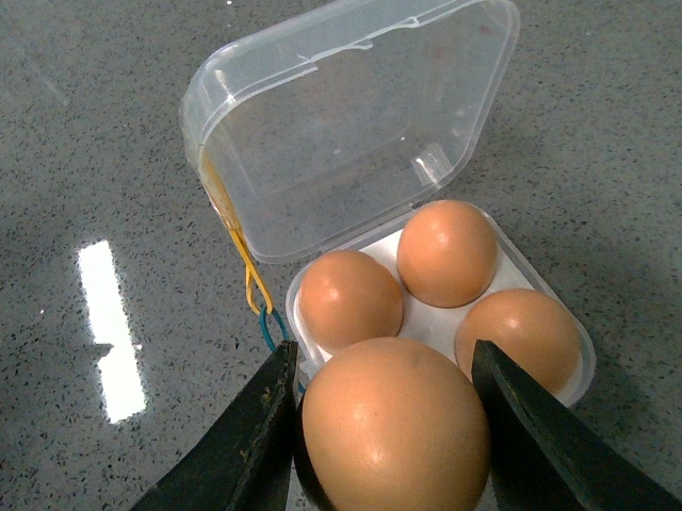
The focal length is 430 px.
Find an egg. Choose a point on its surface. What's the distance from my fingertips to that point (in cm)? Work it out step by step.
Where the fingertips would meet: pixel (375, 356), depth ≈ 10.0 cm
Egg: pixel (445, 261), depth ≈ 16.6 cm
Forward = object depth - fingertip depth = 16.6 - 10.0 = 6.6 cm
Right of the fingertips ≈ 3.3 cm
Down from the fingertips ≈ -2.2 cm
Total distance = √(forward² + right² + down²) = √(6.6² + 3.3² + (-2.2)²) = 7.7 cm
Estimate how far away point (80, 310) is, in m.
0.24
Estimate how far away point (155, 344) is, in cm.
22.2
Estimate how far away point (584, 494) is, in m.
0.06
